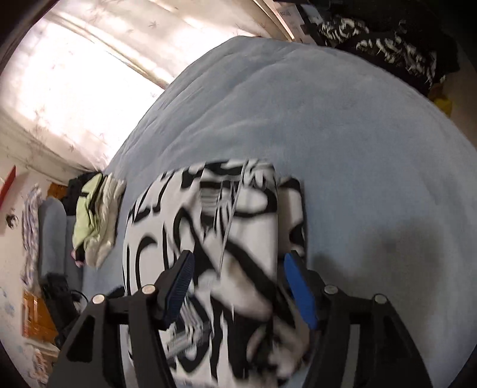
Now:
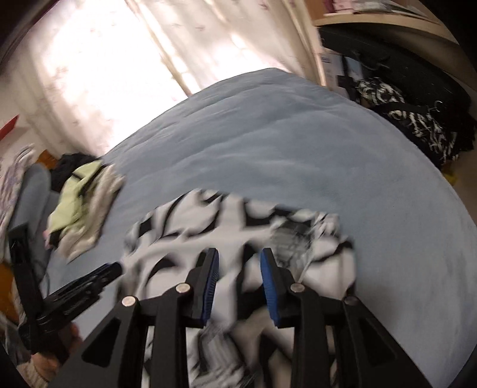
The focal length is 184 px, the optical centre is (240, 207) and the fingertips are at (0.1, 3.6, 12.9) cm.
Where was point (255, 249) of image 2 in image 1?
[187, 211]
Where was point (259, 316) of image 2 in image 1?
[203, 280]
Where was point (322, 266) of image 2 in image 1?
[251, 220]
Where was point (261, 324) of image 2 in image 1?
[208, 288]
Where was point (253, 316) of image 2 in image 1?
[199, 281]
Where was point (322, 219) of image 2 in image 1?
[252, 165]
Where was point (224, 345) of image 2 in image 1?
[190, 306]
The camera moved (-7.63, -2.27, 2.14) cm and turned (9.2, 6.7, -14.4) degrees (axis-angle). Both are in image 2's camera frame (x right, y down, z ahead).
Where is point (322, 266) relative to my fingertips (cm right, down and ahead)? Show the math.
Match in image 1: (251, 220)
Lens distortion: too large to triangulate
Depth by eye ≈ 13.9 cm
Right of the camera ≈ 7.0 cm
Down from the camera ≈ 5.1 cm
Offset = (right, down, depth) - fingertips = (7.0, 5.1, 13.9) - (0.1, 3.6, 12.9) = (6.9, 1.5, 1.0) cm
Would the fingertips close on that exact spot? no
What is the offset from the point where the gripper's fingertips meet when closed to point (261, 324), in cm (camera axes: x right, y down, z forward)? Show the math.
Match in image 1: (208, 288)
Lens distortion: too large to triangulate
Depth by eye ≈ 12.4 cm
Right of the camera ≈ 1.7 cm
Down from the camera ≈ 9.4 cm
Offset = (right, down, depth) - fingertips = (1.7, 9.4, 12.4) - (0.1, 3.6, 12.9) = (1.6, 5.8, -0.5) cm
Would the fingertips close on that exact spot? no
